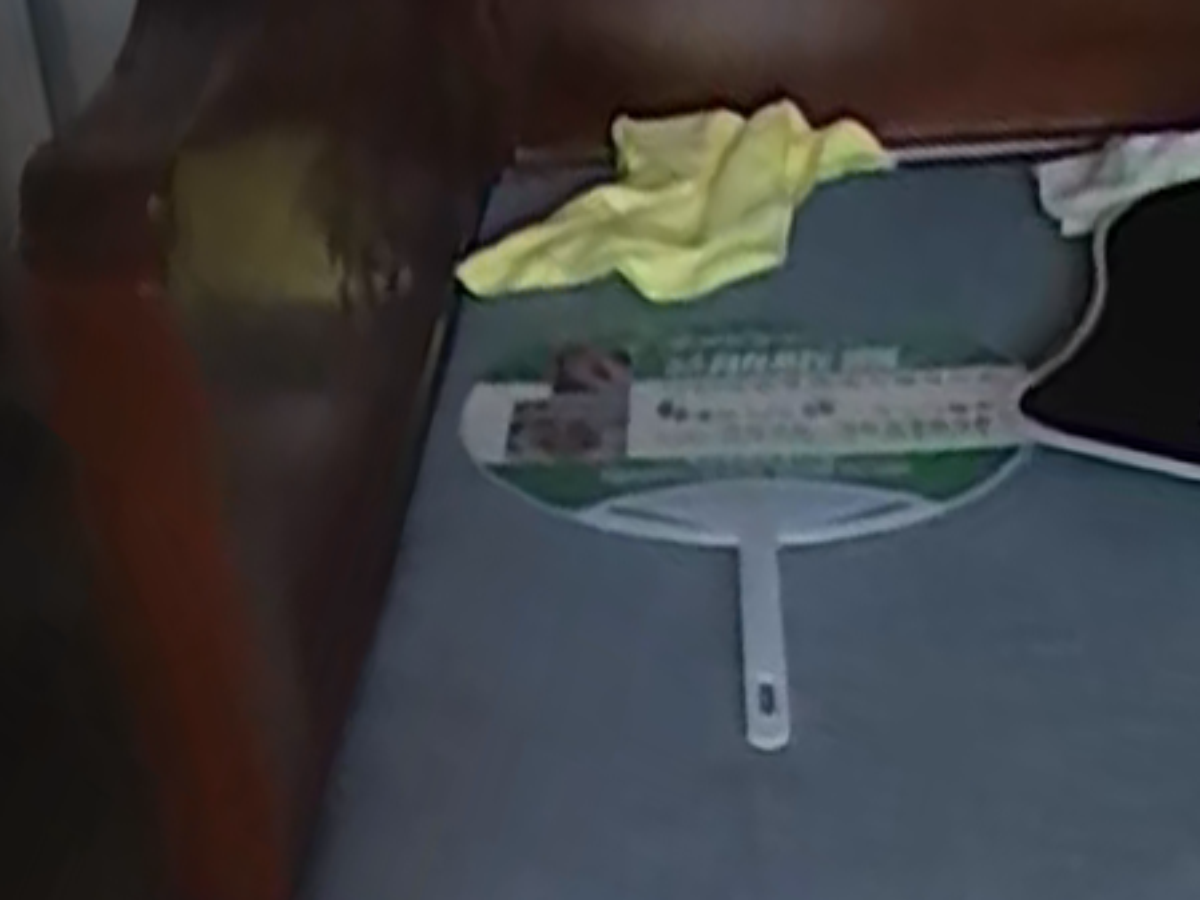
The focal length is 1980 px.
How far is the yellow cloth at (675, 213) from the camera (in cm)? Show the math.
Opposite edges: (457, 279), (893, 159)
Physical size ~ 23.5 cm
Apparent size = sqrt((893 - 457)**2 + (279 - 159)**2) = 452 px
Depth = focal length * physical size / apparent size = 1980 * 23.5 / 452 = 102.9 cm
